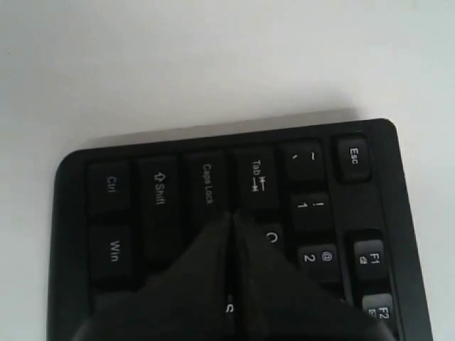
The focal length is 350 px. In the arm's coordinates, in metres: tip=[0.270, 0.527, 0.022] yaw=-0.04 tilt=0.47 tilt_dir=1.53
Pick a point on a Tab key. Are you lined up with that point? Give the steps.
Tab key: pixel (256, 178)
Going straight down, the gripper lands at: (228, 243)
Offset right in the picture ≈ 0.009 m
Offset up in the picture ≈ 0.026 m
Picture right, in the arm's axes = (cos(yaw), sin(yaw)) = (cos(-0.04), sin(-0.04)) = (0.999, -0.040)
Picture up, in the arm's axes = (-sin(yaw), cos(yaw)) = (0.040, 0.999)
Move = offset right · picture right + offset up · picture up = 0.009 · (0.999, -0.040) + 0.026 · (0.040, 0.999) = (0.010, 0.026) m
Goal = tip + move = (0.270, 0.527) + (0.010, 0.026) = (0.280, 0.553) m
Distance to move = √(0.010² + 0.026²) = 0.028 m
Lined up (within 0.02 m)? 0.028 ≥ 0.02, so no
